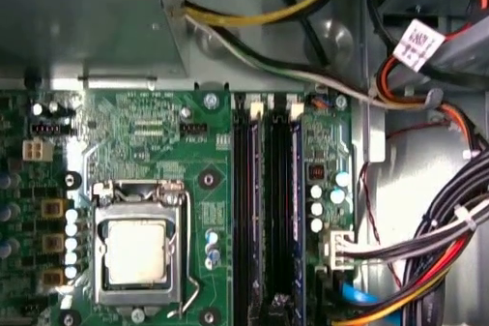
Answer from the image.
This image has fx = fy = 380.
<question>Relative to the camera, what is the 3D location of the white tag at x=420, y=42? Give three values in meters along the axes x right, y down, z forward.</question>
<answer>(0.066, -0.047, 0.142)</answer>
